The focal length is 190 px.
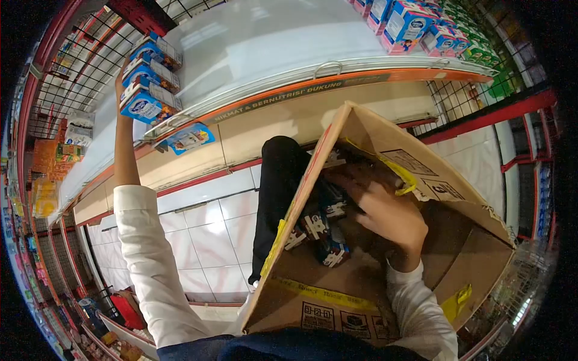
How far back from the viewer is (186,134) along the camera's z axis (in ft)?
1.005

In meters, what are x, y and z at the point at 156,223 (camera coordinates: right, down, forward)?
(-0.219, 0.071, 0.256)

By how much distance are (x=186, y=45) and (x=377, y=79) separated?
1.262 feet

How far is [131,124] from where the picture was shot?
0.760ft

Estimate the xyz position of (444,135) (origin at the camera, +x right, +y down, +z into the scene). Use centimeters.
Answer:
(84.7, -24.4, 68.4)

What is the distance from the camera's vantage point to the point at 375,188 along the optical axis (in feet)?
0.665

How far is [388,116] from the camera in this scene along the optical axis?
0.588 meters

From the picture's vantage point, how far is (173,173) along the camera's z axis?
0.671m

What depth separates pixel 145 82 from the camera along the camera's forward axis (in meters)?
0.178

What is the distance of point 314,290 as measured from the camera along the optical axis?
9.31 inches

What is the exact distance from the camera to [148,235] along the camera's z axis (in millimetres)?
226

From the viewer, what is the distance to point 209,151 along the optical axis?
63.8 centimetres

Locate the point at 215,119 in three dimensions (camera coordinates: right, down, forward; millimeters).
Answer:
(-120, -109, 294)
